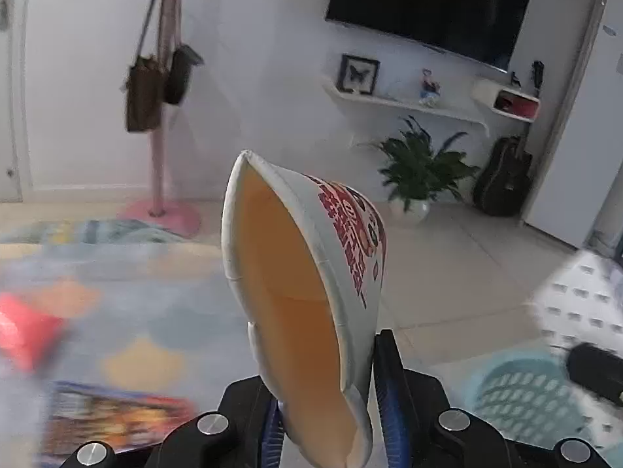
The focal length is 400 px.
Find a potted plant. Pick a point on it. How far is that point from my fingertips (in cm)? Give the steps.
Where the fingertips would meet: at (334, 353), depth ≈ 13.1 cm
Potted plant: at (417, 173), depth ≈ 180.4 cm
Forward = object depth - fingertip depth = 180.4 - 13.1 = 167.3 cm
Right of the fingertips ≈ 37.5 cm
Down from the fingertips ≈ -37.9 cm
Total distance = sqrt(forward^2 + right^2 + down^2) = sqrt(167.3^2 + 37.5^2 + (-37.9)^2) = 175.6 cm
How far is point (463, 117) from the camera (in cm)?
197.9
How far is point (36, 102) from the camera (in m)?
1.287
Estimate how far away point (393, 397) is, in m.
0.081
